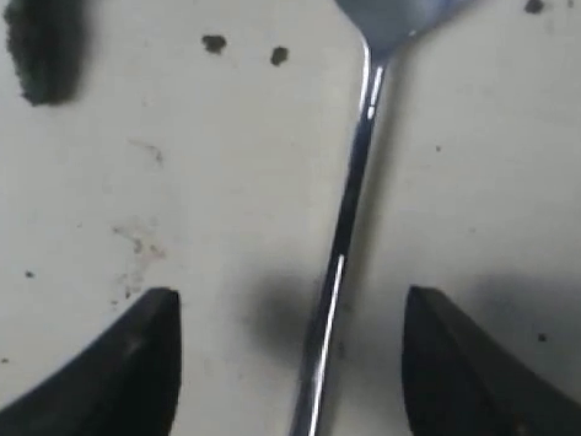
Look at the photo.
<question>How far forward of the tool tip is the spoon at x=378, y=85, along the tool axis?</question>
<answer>21 millimeters</answer>
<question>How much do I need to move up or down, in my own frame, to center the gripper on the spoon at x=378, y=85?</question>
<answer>up: 45 millimeters</answer>
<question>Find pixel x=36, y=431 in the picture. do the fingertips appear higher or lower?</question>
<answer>higher</answer>
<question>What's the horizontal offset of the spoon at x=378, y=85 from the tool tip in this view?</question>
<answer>right: 18 millimeters</answer>
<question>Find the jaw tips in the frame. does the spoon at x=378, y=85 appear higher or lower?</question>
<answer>higher</answer>
